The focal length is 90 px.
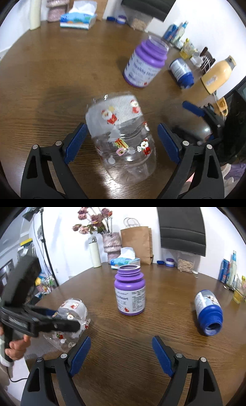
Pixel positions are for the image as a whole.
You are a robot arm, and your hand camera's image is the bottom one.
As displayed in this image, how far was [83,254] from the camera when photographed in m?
0.82

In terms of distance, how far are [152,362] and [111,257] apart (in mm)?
675

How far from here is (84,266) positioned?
929 mm

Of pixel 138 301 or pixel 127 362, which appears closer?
pixel 127 362

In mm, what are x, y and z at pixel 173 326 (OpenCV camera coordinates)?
(105, 31, 173)

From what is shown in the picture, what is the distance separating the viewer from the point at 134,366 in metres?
0.12

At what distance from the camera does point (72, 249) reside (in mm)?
829

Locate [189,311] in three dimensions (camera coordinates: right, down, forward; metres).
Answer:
(0.171, 0.002, 0.193)

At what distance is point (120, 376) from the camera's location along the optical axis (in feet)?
0.38

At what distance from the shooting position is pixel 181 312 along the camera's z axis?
7.71 inches

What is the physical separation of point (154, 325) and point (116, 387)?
0.14m

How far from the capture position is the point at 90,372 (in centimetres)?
12.2

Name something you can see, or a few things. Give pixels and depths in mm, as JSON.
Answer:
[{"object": "purple bottle", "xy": [129, 292], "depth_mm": 169}]

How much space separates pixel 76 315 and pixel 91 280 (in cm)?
32.6

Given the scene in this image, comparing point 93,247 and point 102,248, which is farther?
point 102,248

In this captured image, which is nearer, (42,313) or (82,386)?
(82,386)

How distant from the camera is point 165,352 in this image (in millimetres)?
76

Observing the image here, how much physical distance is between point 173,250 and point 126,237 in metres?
0.33
